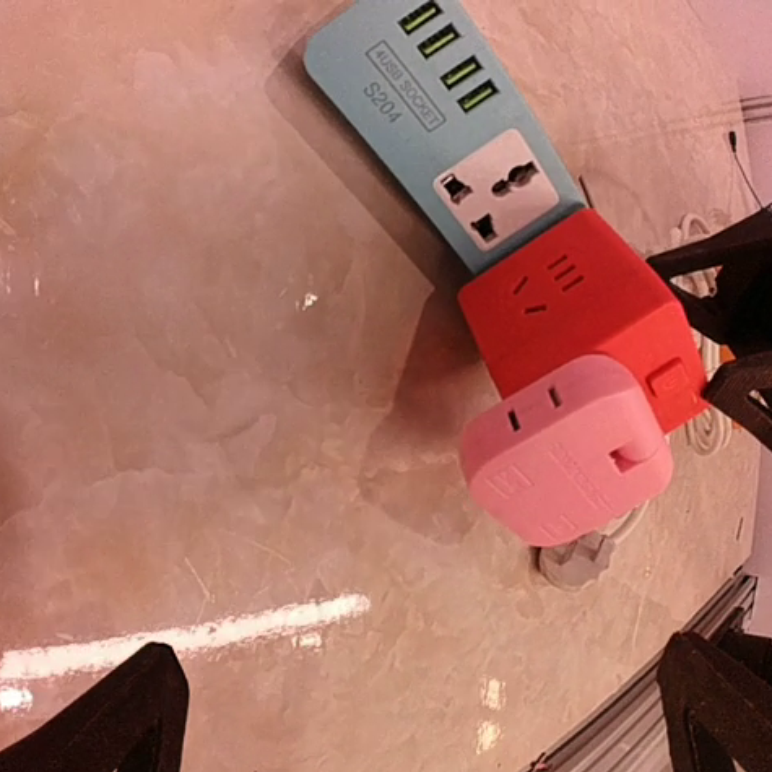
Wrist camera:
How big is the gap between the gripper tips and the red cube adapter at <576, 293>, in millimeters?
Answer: about 122 mm
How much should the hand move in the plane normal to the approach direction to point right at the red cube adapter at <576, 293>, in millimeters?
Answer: 50 mm to the right, then 39 mm up
